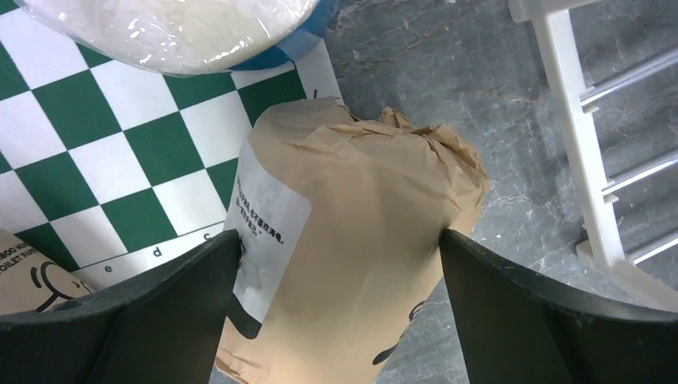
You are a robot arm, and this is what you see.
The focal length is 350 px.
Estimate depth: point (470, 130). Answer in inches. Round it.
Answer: 8 inches.
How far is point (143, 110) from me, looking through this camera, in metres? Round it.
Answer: 0.20 metres.
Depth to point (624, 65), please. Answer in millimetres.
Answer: 206 millimetres.
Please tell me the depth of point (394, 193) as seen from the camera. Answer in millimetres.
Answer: 123 millimetres.
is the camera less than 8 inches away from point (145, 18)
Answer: Yep.
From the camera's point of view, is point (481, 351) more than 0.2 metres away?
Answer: Nope.
